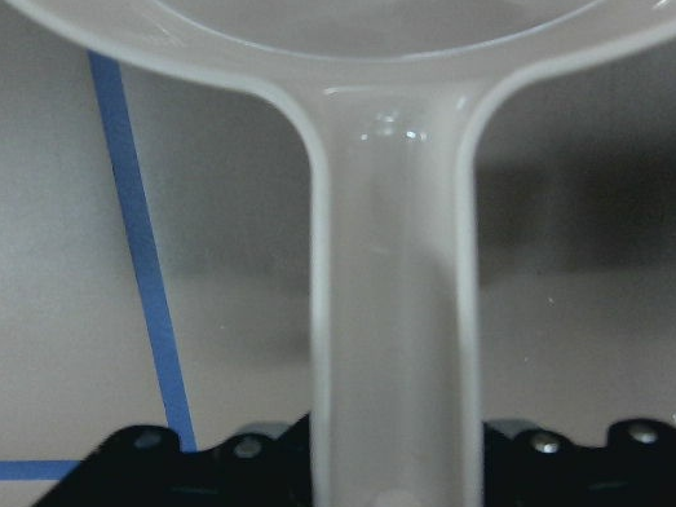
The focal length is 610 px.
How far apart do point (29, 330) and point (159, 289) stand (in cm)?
5.6

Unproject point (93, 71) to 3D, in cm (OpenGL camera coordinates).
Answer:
(-8.0, 5.9, -19.6)

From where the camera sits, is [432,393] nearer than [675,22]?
Yes

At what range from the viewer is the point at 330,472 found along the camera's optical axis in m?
0.126

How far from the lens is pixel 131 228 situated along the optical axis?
211 mm

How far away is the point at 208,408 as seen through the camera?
230 mm

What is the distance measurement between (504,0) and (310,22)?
5.7 cm

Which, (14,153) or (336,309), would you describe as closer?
(336,309)

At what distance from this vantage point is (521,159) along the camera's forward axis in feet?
0.629

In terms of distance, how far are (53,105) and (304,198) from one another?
0.089 m

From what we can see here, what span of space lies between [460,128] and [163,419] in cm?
16.0

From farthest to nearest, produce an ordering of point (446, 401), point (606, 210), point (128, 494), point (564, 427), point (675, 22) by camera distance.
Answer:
point (564, 427) → point (606, 210) → point (675, 22) → point (446, 401) → point (128, 494)

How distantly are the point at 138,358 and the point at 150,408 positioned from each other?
0.021 metres

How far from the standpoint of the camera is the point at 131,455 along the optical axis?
0.109 m

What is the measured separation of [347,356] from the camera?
0.141m

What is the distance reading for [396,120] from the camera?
14.8 cm

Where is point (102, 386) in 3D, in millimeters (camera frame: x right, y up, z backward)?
(-90, -51, -232)

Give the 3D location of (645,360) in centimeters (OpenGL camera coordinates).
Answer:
(10.6, -3.7, -20.8)

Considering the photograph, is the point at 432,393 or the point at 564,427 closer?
the point at 432,393

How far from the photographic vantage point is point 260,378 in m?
0.224

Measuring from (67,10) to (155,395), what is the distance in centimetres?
13.7

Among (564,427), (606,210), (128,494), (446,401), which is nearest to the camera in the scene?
(128,494)

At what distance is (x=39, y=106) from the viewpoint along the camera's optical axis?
0.201m
